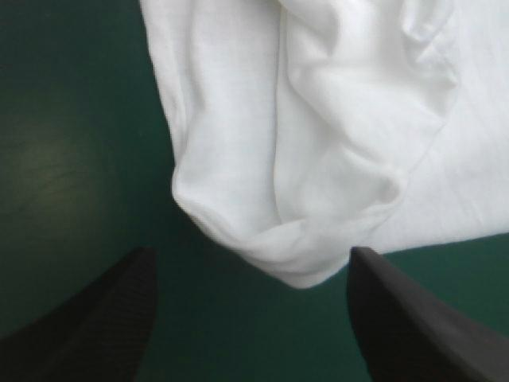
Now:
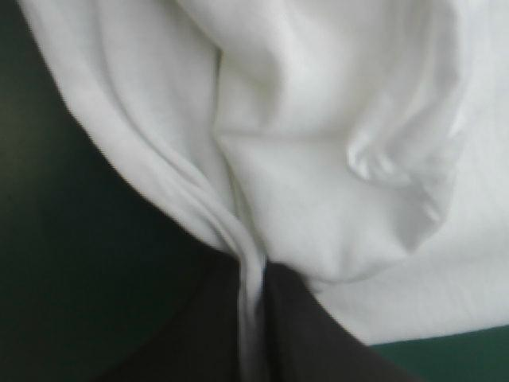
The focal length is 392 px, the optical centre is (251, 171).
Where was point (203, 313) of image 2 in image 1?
on the gripper
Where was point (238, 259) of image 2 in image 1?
moved
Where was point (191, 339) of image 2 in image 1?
on the gripper
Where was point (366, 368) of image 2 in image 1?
on the gripper
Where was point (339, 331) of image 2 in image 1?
on the gripper
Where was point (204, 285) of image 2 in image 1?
on the gripper
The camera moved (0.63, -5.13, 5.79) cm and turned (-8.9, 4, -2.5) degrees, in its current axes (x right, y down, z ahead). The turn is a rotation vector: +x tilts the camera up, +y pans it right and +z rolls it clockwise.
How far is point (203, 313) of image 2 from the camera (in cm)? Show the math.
Match in image 1: it moves with the camera, so can't triangulate
Estimated depth ~ 8.0 cm
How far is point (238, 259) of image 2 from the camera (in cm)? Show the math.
Match in image 1: it moved, so can't triangulate
Estimated depth ~ 10.3 cm
